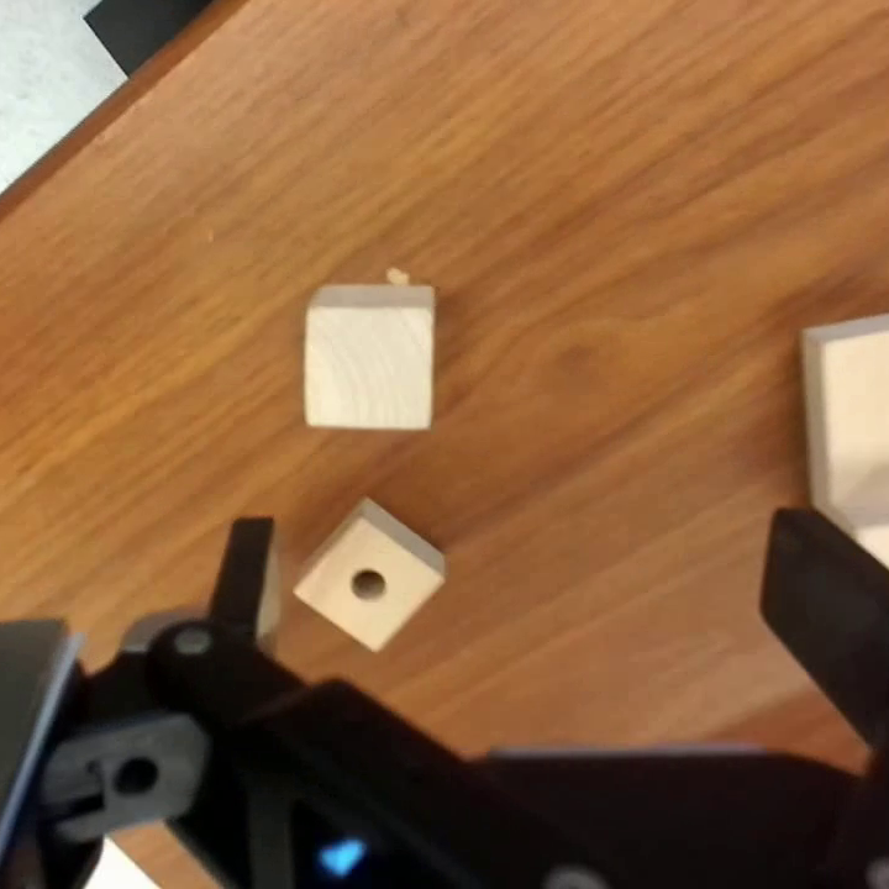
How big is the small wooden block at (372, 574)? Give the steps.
Real size ≈ 3.2 cm
Endpoints: (335, 624), (408, 528)
Size in the image = √((408 - 335)² + (624 - 528)²) = 121 px
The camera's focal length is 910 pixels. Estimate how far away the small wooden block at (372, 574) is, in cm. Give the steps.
Distance = focal length · real size / size in the image = 910 · 3.2 / 121 = 24.1 cm
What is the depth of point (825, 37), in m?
0.20
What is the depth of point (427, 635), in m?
0.26
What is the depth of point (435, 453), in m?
0.24
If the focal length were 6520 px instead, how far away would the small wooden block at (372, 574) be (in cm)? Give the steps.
Distance = focal length · real size / size in the image = 6520 · 3.2 / 121 = 172.4 cm
